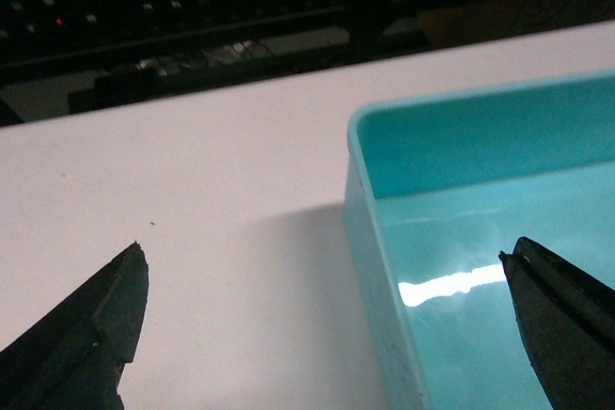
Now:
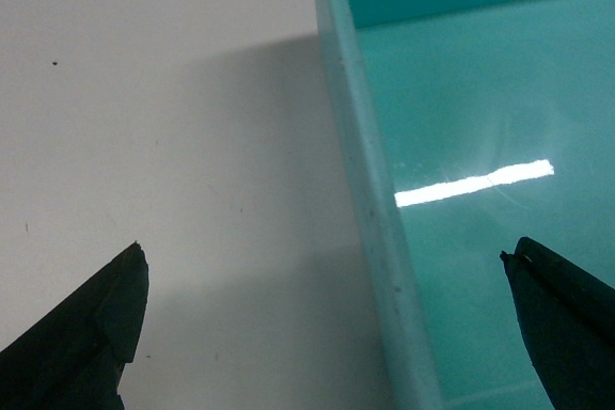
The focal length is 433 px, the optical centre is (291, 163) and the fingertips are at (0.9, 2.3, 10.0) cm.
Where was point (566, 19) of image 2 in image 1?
[504, 196]
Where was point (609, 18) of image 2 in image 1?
[532, 194]
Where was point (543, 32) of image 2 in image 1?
[491, 204]
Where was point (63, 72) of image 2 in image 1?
[157, 230]
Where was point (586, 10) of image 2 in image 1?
[517, 189]
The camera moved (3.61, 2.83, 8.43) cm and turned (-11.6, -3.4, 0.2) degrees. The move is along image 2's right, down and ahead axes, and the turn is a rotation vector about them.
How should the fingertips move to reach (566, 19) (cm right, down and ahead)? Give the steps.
Match in image 1: (504, 196)
Lens distortion: small
Without the rotation = (504, 196) rotated by (11.6, 3.4, -0.2) degrees = (538, 107)
Shift in y = 107 − 19 = 88 px
Pixels from centre = 107 − 163 = -56 px
Depth = (focal length × move down − pixels from centre × move ahead) ÷ shift = (433 × 2.83 − (-56) × 8.43) ÷ 88 = (1225.39 − (-472.08)) ÷ 88 = 1697.47 ÷ 88 = 19.3 cm
Right of the camera = (x − centre x) × depth ÷ focal length = (566 − 291) × 19.3 ÷ 433 = 12.3 cm
Down from the camera = (y − centre y) × depth ÷ focal length = (19 − 163) × 19.3 ÷ 433 = -6.4 cm
Offset = (right, down, depth) − fingertips = (12.3, -6.4, 19.3) − (0.9, 2.3, 10.0) = (11.4, -8.7, 9.3) cm
Between the fingers? no
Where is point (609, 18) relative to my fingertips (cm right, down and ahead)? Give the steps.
Match in image 1: (532, 194)
Lens distortion: small
Without the rotation = (532, 194) rotated by (11.6, 3.4, -0.2) degrees = (569, 105)
Shift in y = 105 − 18 = 87 px
Pixels from centre = 105 − 163 = -58 px
Depth = (focal length × move down − pixels from centre × move ahead) ÷ shift = (433 × 2.83 − (-58) × 8.43) ÷ 87 = (1225.39 − (-488.94)) ÷ 87 = 1714.33 ÷ 87 = 19.7 cm
Right of the camera = (x − centre x) × depth ÷ focal length = (609 − 291) × 19.7 ÷ 433 = 14.5 cm
Down from the camera = (y − centre y) × depth ÷ focal length = (18 − 163) × 19.7 ÷ 433 = -6.6 cm
Offset = (right, down, depth) − fingertips = (14.5, -6.6, 19.7) − (0.9, 2.3, 10.0) = (13.6, -8.9, 9.7) cm
Between the fingers? no
